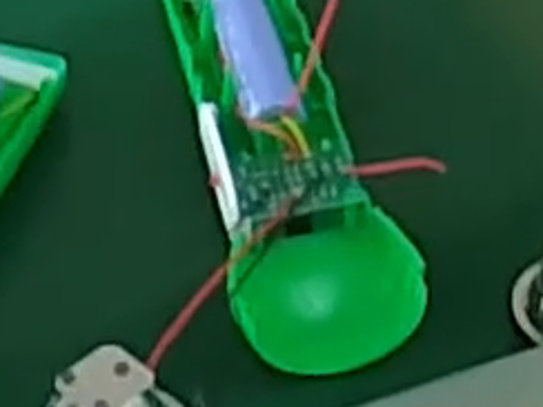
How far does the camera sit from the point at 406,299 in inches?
14.88

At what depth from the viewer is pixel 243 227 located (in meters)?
0.386

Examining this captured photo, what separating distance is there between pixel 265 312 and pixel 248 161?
0.140ft

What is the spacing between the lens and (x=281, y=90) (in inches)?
16.02

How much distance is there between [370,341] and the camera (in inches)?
14.79

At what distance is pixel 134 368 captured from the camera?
357 mm

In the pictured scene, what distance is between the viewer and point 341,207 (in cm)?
39.4

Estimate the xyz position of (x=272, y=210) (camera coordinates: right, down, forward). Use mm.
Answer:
(0, 2, 386)

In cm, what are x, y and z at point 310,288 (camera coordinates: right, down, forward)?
(1.1, 2.3, 39.0)

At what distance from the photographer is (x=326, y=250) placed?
39.5 centimetres

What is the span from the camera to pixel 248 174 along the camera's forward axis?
396 millimetres

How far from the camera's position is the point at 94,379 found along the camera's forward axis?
0.355 metres

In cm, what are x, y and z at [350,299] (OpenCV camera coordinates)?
(2.1, 2.6, 38.5)
